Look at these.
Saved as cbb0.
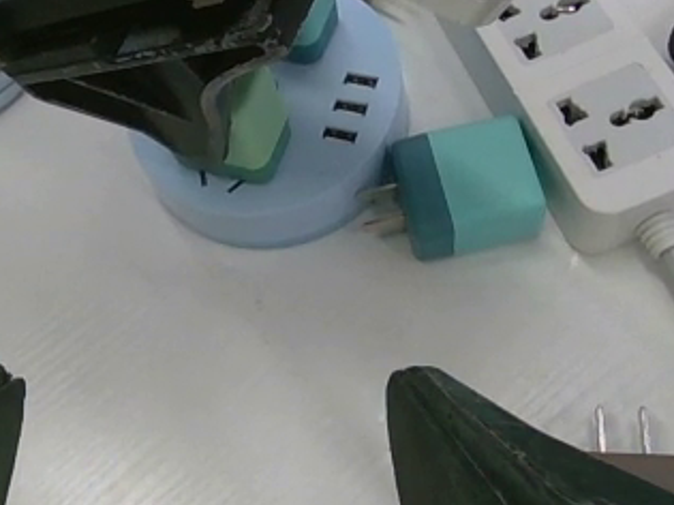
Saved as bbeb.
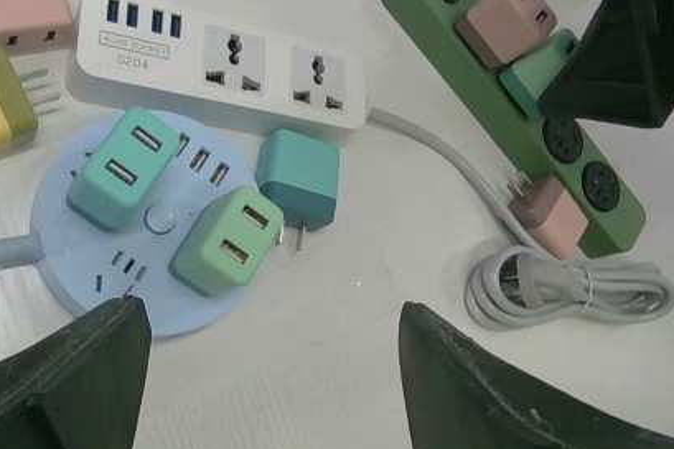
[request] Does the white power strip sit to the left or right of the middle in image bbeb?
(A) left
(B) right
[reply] (A)
